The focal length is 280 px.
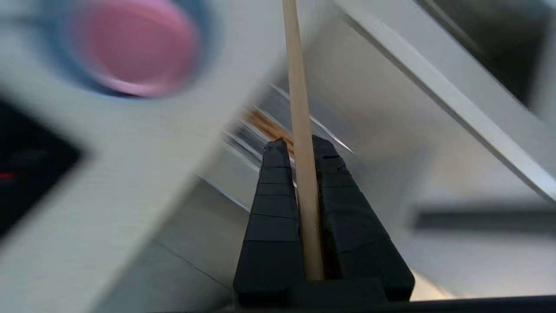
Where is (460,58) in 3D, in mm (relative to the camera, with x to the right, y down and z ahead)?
(364, -202, 556)

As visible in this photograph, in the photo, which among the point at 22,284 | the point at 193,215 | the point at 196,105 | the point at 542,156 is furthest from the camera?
the point at 193,215

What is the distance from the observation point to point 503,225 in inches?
29.39

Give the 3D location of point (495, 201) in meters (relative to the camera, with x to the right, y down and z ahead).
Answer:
(0.592, 0.113, 0.758)

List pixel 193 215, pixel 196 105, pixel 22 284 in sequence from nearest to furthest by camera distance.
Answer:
pixel 22 284, pixel 196 105, pixel 193 215

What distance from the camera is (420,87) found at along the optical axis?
0.586 metres

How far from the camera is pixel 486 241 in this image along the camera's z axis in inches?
31.69

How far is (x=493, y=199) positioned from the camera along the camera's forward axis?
2.472 feet

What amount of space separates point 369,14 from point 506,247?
74.0 cm

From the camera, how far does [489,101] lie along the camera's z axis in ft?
1.823

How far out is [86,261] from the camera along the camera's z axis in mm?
288

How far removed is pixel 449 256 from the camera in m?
1.024

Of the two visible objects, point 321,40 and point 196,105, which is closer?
point 196,105

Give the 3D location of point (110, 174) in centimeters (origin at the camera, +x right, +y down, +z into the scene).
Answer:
(-18.4, 1.6, 31.3)

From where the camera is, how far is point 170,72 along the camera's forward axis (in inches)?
12.86

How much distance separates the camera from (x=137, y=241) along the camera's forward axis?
1.014 ft

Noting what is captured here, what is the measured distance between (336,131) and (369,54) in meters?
0.323

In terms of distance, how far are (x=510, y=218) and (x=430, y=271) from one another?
641 mm

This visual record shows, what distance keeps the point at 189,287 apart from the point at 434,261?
97.3 cm

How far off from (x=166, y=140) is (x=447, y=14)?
0.948 meters

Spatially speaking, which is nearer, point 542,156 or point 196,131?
point 196,131

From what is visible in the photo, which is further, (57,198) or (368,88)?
(368,88)

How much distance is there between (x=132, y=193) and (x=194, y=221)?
803mm
